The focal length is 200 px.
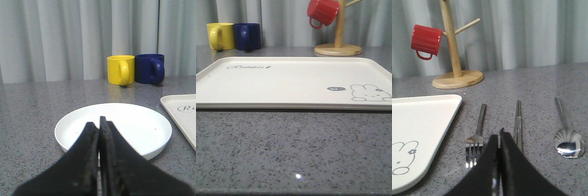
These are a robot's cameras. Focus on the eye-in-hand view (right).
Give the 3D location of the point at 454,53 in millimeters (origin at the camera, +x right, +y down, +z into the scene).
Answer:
(-98, -122, 557)

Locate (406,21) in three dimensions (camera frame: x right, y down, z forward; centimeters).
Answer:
(-26.6, -24.3, 65.1)

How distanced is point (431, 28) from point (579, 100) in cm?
38.7

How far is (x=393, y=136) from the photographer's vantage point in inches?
13.31

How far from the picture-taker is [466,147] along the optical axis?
0.26 m

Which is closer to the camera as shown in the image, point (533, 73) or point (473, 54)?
point (533, 73)

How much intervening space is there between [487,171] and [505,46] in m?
0.59

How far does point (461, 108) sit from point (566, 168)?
240 millimetres

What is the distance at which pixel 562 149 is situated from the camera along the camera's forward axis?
25.6cm

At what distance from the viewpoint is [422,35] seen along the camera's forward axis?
0.50 meters

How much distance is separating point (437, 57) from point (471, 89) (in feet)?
0.76

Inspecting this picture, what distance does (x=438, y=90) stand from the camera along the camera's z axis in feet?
1.75

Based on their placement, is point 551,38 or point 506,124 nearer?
point 506,124

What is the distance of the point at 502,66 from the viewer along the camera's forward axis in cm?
66.8

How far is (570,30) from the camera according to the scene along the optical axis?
616 millimetres

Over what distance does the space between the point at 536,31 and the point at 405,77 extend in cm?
45.1

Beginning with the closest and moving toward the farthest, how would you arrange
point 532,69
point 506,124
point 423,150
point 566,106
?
point 423,150 < point 506,124 < point 566,106 < point 532,69

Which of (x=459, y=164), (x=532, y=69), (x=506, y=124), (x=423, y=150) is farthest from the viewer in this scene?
(x=532, y=69)

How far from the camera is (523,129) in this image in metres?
0.32

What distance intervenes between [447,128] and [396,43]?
47.9 centimetres

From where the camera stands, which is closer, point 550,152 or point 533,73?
point 550,152

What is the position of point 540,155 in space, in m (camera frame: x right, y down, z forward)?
(0.065, 0.073, 0.258)

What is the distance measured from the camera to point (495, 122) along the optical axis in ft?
1.13
